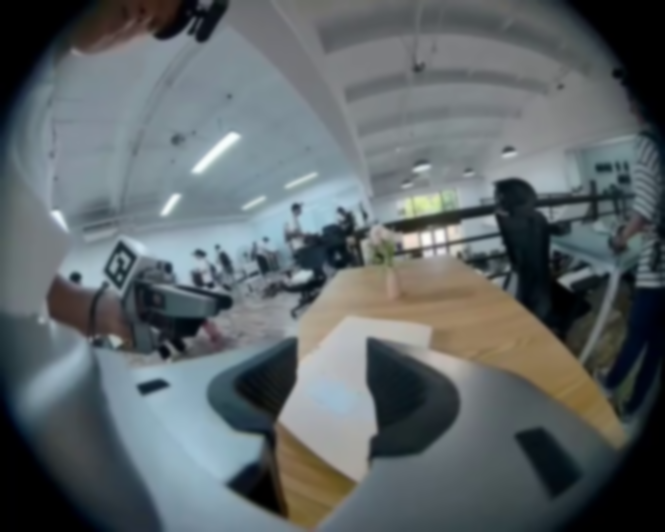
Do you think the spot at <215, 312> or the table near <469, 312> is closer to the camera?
spot at <215, 312>
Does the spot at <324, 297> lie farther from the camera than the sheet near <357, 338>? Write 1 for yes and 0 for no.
1
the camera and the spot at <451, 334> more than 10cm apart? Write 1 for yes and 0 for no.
1
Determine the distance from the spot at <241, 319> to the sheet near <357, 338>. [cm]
286.4
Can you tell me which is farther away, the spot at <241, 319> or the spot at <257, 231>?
spot at <257, 231>
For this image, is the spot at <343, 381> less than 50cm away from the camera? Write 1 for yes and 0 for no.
1
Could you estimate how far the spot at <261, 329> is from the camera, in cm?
204.3
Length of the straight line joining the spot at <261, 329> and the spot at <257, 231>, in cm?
507.6
